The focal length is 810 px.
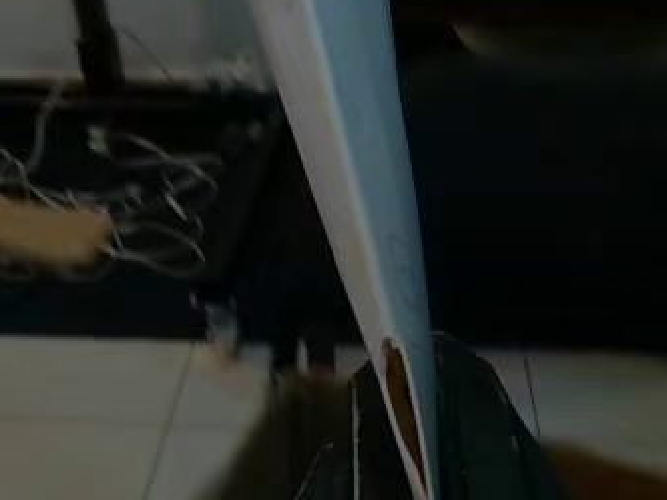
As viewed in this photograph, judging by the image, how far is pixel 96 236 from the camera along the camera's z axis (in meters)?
0.369

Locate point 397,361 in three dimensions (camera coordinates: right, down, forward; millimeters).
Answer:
(6, 11, 79)

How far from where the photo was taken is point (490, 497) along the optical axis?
73mm

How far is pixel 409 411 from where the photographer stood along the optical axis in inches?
3.11

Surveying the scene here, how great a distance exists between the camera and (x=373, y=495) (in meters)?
0.076

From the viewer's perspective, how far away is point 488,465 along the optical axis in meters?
0.076

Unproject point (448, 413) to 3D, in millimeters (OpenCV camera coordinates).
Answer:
(11, 16, 82)

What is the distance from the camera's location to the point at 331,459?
0.080 m

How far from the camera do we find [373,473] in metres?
0.078

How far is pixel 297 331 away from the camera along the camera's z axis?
0.580 metres

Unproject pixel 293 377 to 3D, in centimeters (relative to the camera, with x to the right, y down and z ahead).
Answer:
(-2.5, 7.9, 50.3)

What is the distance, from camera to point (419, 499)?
0.246 feet
